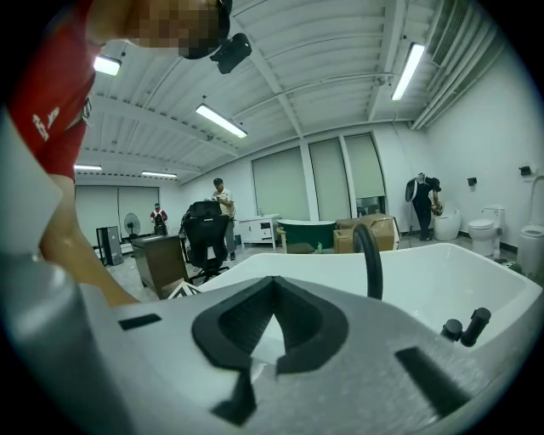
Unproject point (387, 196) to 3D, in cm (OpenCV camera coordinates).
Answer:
(263.8, -41.8, 237.4)

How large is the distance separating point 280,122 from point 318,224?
245.9 centimetres

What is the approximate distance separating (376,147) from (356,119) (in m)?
0.823

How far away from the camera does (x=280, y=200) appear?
3563mm

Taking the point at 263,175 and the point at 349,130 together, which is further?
the point at 263,175

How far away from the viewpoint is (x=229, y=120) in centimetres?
195.2

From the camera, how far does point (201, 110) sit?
4.951 ft

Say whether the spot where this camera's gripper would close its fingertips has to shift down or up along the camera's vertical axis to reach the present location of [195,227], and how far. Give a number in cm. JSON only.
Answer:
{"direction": "down", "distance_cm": 8.2}

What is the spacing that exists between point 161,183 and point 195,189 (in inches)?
61.58

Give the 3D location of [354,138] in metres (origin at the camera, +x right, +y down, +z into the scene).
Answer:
(2.036, -1.909, 2.632)

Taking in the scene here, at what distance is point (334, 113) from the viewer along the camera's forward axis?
7.454 ft

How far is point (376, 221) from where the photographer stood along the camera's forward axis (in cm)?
140.4

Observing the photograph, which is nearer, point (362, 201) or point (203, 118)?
point (203, 118)

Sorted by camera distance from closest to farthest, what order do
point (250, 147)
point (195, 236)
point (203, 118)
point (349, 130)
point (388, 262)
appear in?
1. point (388, 262)
2. point (195, 236)
3. point (203, 118)
4. point (349, 130)
5. point (250, 147)

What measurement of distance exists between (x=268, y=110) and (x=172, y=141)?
2.446 m

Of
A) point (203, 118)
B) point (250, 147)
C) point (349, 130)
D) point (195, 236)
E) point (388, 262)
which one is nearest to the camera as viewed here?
point (388, 262)

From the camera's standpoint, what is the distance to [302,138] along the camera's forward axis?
119.70 inches

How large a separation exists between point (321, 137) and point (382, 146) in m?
1.512

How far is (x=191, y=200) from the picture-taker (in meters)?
4.914

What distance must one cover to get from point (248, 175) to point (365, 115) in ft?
11.518

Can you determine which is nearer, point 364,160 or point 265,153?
point 364,160

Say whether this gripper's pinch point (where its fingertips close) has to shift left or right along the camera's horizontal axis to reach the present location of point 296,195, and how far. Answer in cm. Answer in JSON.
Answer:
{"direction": "right", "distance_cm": 62.9}

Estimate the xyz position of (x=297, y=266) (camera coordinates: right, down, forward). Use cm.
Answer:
(17.9, 38.4, 90.6)

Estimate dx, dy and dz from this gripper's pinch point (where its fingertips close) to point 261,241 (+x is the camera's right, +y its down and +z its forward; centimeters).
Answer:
(-28.6, 63.1, 308.6)

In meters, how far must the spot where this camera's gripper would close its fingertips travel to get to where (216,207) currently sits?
1.415

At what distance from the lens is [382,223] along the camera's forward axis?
1357 millimetres

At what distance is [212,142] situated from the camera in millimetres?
2796
